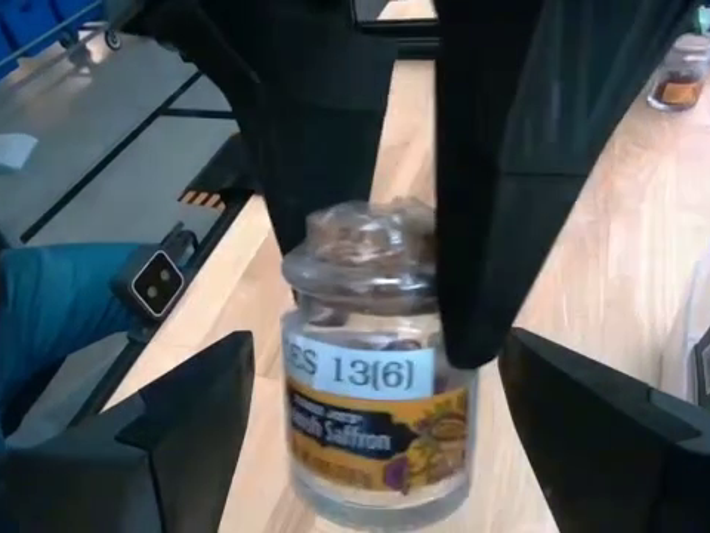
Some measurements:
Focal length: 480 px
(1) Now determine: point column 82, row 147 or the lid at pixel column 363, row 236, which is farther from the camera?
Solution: Point column 82, row 147 is farther.
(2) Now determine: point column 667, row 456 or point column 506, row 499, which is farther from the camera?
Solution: Point column 506, row 499 is farther.
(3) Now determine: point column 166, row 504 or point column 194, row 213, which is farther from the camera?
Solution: Point column 194, row 213 is farther.
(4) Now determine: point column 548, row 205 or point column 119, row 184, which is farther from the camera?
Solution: Point column 119, row 184 is farther.
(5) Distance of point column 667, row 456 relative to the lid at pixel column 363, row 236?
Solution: I get 5.2 cm.
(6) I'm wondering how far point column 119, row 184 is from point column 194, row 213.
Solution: About 49.6 cm.
